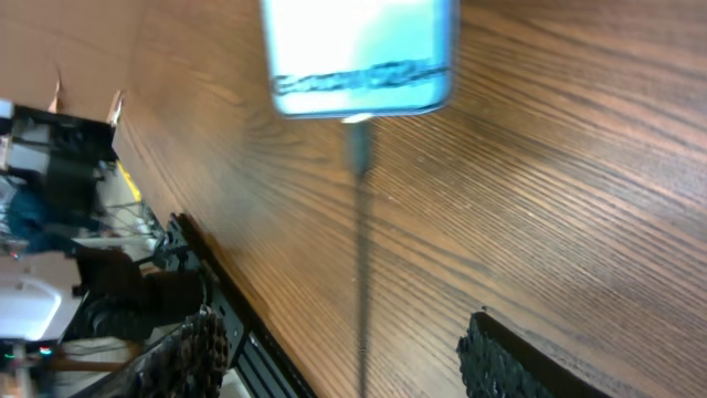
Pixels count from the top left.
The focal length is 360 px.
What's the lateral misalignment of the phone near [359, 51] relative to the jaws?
0.3 cm to the right
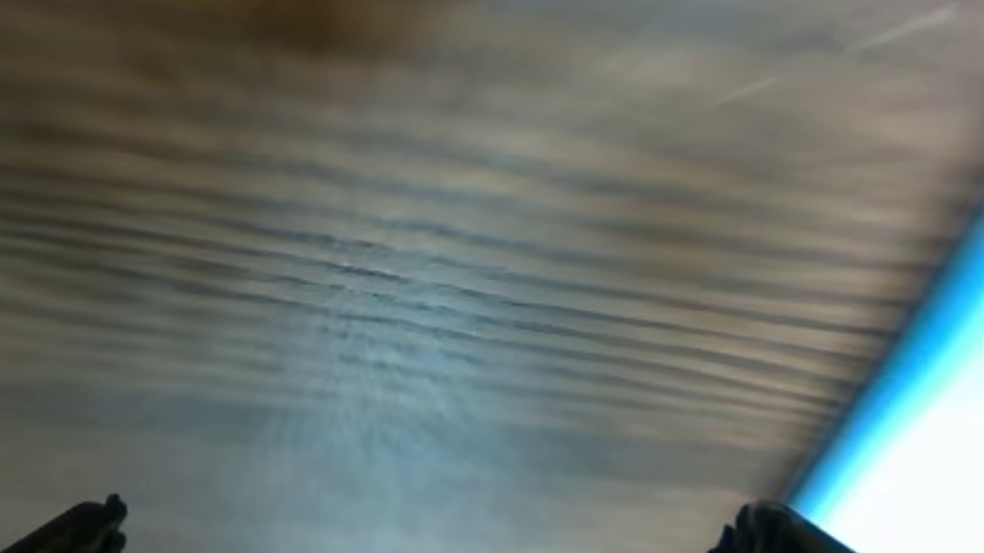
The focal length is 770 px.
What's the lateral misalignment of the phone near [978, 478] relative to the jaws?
9.3 cm to the right
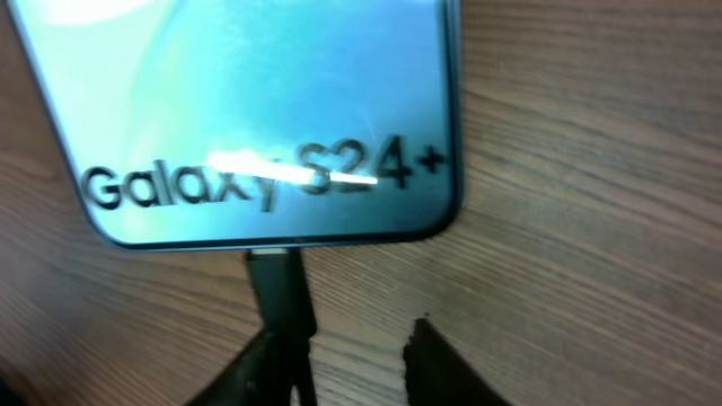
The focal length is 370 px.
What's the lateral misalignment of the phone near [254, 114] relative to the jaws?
1.6 cm to the left
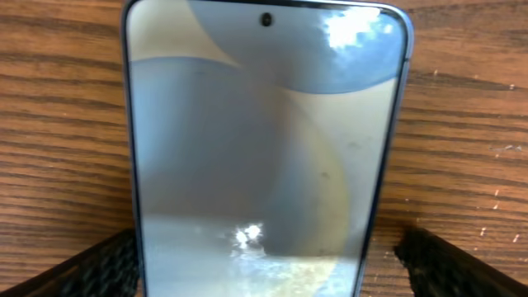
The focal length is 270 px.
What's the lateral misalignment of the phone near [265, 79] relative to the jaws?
0.1 cm to the right
